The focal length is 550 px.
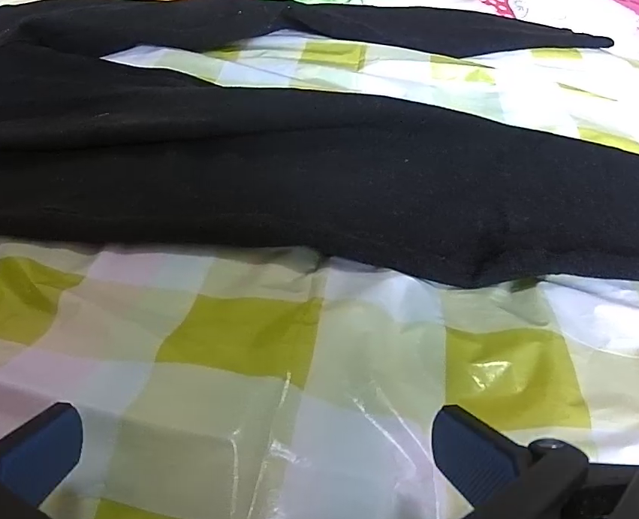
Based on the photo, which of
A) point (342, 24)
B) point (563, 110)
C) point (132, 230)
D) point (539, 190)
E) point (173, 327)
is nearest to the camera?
point (173, 327)

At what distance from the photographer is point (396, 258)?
0.268 meters

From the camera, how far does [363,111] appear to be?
35.0cm

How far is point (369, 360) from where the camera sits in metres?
0.207

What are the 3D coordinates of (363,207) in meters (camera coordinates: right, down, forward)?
(0.023, -0.027, 0.296)

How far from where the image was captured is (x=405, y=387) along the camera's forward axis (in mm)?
202

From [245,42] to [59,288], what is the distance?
333 millimetres

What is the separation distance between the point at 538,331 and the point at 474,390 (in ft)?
0.155

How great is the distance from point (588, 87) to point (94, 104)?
418 millimetres

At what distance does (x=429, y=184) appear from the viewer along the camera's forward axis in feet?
1.053

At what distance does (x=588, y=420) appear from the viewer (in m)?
0.188

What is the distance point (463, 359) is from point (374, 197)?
11.8 cm

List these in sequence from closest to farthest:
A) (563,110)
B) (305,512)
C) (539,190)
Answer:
(305,512) → (539,190) → (563,110)

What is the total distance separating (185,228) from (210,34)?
0.266 metres

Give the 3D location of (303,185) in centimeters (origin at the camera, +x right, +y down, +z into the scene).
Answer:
(-0.8, -4.0, 30.5)

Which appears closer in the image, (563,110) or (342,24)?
(563,110)

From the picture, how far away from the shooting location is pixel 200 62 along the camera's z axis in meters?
0.428

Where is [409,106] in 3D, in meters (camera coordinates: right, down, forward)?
(0.060, -0.100, 0.358)

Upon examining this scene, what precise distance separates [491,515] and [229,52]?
46.2 cm

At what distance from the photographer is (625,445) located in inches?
7.00

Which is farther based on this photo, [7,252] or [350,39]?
[350,39]

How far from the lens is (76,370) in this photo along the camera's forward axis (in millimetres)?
186

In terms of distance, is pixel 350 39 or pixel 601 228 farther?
pixel 350 39
